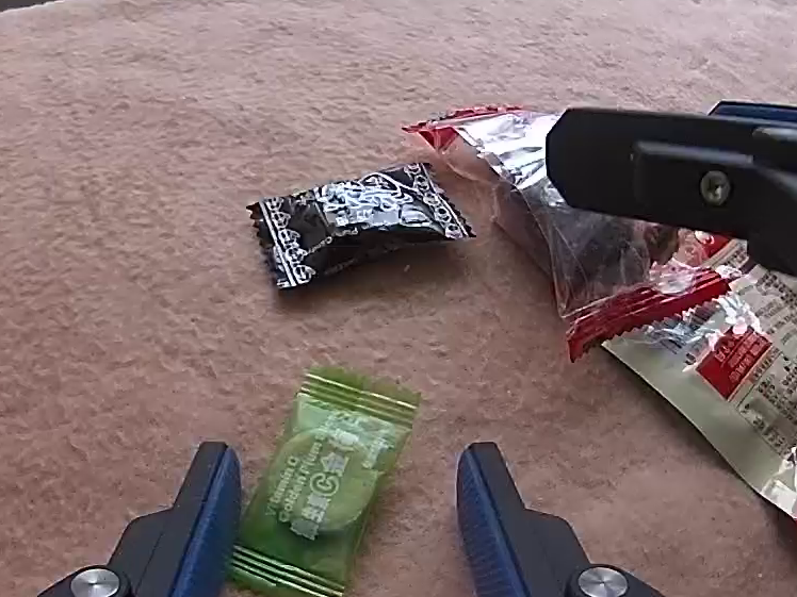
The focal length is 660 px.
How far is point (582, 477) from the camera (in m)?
0.129
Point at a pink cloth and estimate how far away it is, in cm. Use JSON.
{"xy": [416, 64], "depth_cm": 21.2}
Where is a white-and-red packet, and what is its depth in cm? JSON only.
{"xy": [773, 388], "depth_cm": 13.1}
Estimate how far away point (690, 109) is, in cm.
22.0
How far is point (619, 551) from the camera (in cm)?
11.7
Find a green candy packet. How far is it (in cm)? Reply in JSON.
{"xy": [330, 495], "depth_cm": 11.9}
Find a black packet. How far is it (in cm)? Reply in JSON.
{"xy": [359, 239], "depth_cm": 15.3}
